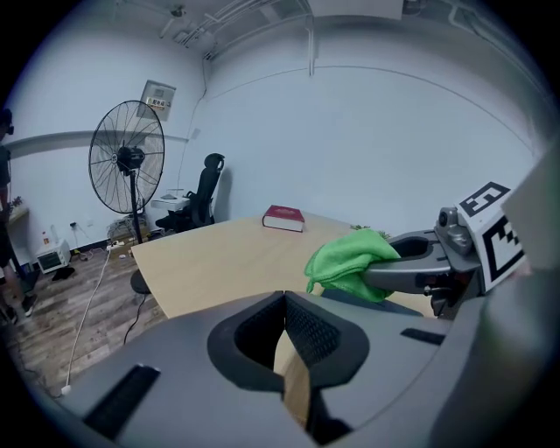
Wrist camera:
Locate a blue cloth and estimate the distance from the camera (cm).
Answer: no blue cloth in this image
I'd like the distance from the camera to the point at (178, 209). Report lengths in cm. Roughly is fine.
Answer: about 99 cm
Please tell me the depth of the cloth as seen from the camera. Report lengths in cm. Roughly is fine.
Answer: about 14 cm
